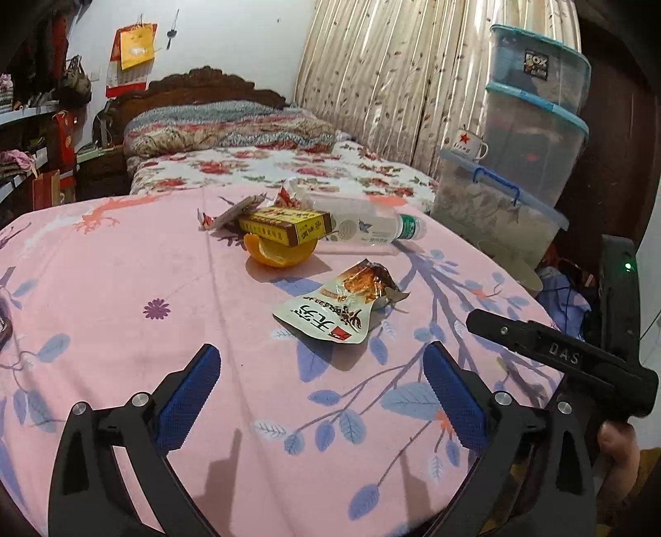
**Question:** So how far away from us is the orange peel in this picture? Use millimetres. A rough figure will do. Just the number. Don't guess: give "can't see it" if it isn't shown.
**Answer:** 255

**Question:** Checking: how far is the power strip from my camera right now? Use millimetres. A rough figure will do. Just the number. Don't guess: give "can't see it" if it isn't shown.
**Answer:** can't see it

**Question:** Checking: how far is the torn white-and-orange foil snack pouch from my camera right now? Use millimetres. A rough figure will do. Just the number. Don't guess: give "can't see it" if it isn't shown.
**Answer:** 229

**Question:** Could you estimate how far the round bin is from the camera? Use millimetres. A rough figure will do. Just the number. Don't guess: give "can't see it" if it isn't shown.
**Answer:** can't see it

